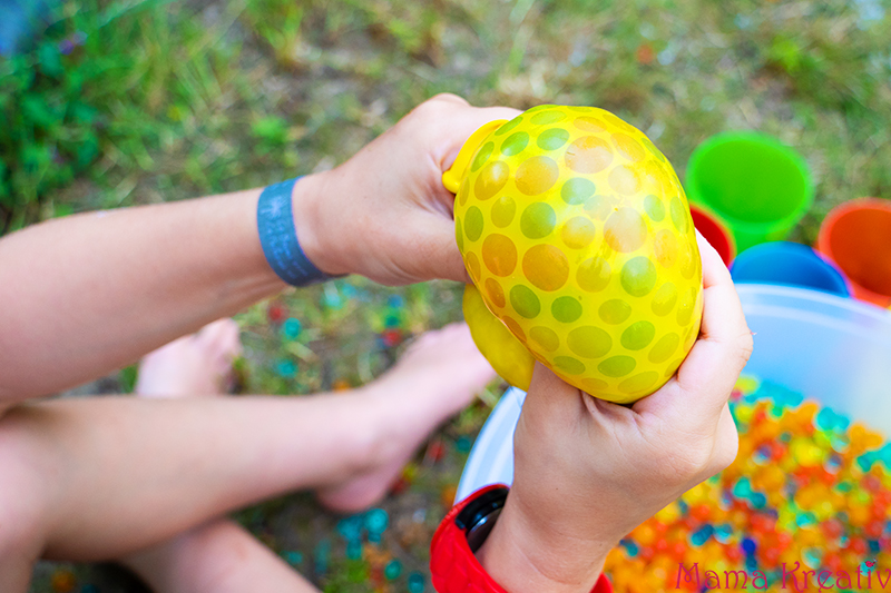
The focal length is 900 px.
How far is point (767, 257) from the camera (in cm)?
52.7
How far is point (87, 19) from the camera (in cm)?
61.6
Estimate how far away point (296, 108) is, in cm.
61.2
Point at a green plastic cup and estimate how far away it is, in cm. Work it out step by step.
Pixel: (751, 185)
Opposite edges: (693, 152), (803, 215)
Size in the image = √((803 - 693)² + (215 - 152)²) = 127 px
True size ≈ 8.0 cm
Distance = focal length · true size / size in the image = 900 · 8.0 / 127 = 56.7 cm
